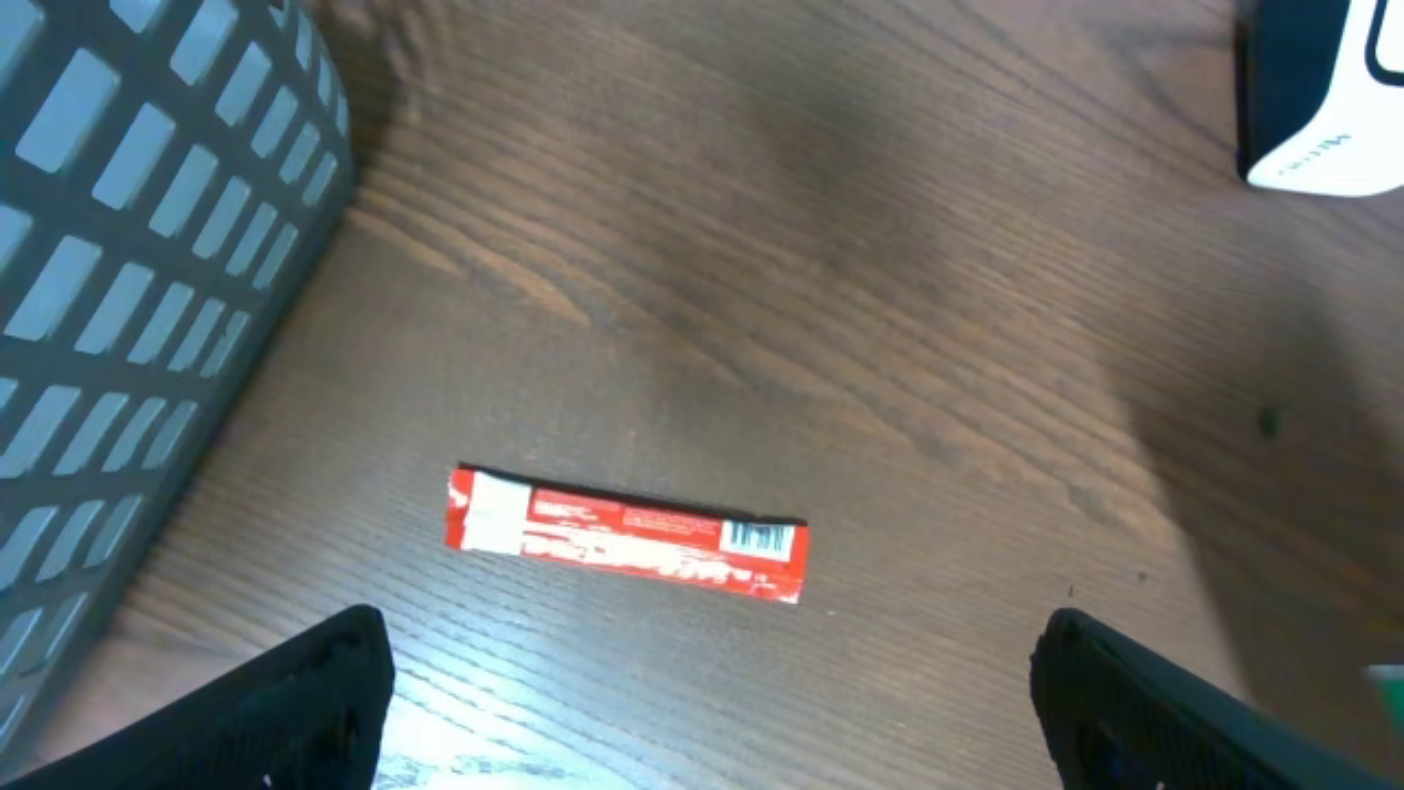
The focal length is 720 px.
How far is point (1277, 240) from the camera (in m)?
0.38
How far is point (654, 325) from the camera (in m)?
0.33
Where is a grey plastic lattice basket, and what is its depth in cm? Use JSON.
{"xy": [178, 152], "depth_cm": 19.4}
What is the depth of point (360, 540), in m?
0.30
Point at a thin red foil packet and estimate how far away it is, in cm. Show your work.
Pixel: (621, 534)
Endpoints: (449, 504), (806, 563)
Size in the image = sqrt((806 - 449)^2 + (563 - 504)^2) = 362 px
Real size: about 16.0 cm
Distance = focal length * real size / size in the image = 720 * 16.0 / 362 = 31.8 cm
